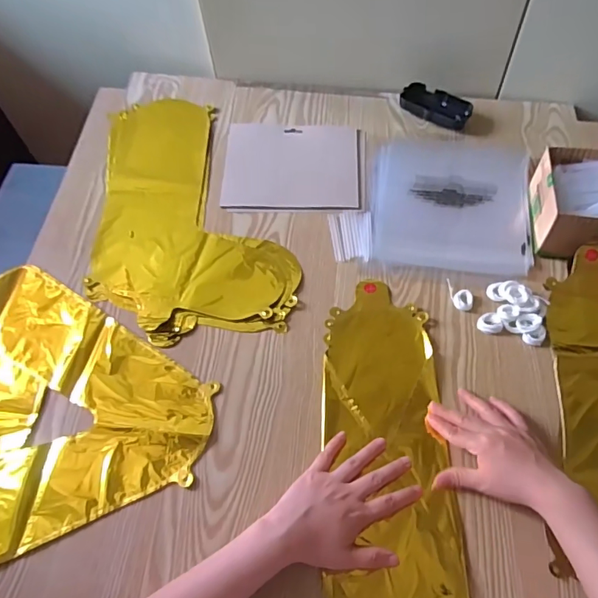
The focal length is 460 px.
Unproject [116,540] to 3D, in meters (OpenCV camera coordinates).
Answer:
(-0.181, 0.241, 0.438)

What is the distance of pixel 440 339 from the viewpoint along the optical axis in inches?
21.66

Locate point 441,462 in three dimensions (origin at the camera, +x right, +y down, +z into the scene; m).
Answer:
(0.152, 0.175, 0.459)

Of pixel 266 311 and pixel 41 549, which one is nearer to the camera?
pixel 41 549

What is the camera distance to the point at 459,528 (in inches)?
16.50

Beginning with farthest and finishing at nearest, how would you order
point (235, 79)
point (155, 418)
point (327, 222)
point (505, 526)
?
point (235, 79), point (327, 222), point (155, 418), point (505, 526)

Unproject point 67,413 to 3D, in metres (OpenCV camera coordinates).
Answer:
(-0.257, 0.132, 0.523)

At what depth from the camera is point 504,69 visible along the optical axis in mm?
783

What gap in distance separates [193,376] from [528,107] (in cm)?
68.6

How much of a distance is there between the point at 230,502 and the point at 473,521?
9.80 inches

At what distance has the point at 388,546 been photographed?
0.412 meters

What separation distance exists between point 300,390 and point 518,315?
11.01 inches

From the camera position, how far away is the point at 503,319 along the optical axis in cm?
55.1

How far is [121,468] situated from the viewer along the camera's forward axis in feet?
1.580

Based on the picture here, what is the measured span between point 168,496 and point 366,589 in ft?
0.720

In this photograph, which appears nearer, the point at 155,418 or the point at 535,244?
the point at 155,418

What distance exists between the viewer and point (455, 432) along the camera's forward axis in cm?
45.9

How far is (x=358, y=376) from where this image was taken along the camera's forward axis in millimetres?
524

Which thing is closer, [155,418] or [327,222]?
[155,418]

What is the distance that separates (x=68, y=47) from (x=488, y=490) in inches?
45.33

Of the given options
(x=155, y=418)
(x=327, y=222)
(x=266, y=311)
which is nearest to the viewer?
(x=155, y=418)

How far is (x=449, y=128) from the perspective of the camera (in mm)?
776

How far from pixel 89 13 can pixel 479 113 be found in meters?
0.809
